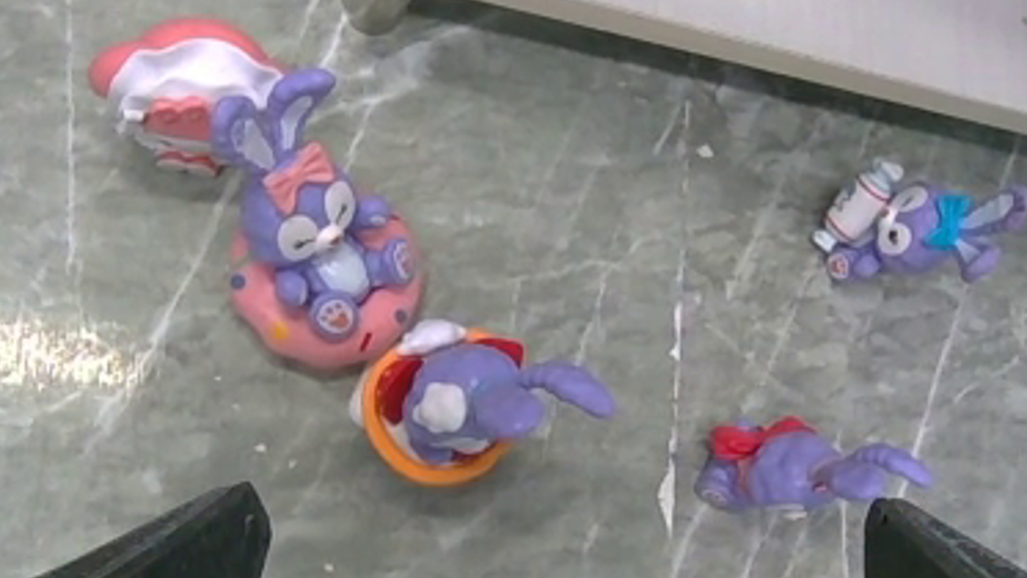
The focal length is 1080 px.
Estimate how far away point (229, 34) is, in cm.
30.6
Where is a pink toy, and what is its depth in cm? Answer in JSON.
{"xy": [161, 81], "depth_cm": 29.6}
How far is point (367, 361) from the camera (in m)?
0.364
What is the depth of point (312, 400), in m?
0.356
